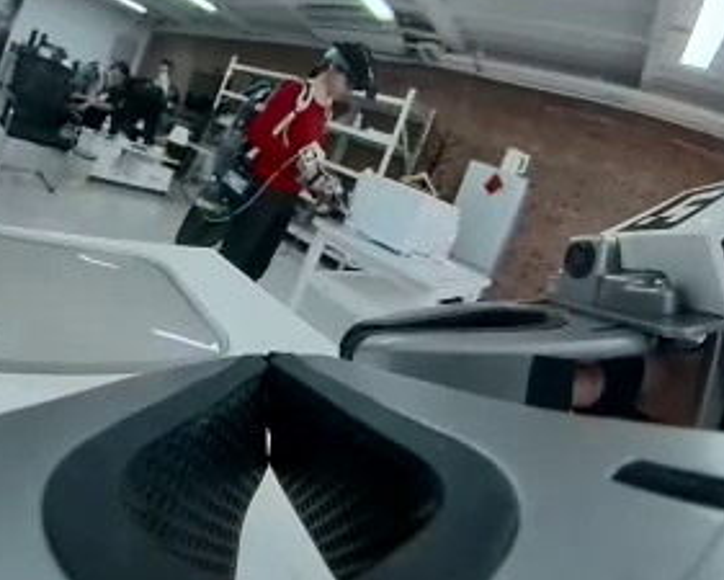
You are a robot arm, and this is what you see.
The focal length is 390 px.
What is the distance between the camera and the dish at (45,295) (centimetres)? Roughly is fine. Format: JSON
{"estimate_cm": 35}
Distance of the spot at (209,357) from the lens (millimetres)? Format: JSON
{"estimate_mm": 437}
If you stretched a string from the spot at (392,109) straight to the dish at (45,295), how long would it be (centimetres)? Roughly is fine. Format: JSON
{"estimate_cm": 427}
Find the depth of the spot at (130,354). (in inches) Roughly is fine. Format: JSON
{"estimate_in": 14}
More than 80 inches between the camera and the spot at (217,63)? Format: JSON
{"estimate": true}
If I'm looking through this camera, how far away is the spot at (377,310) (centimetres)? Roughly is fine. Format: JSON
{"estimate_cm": 161}
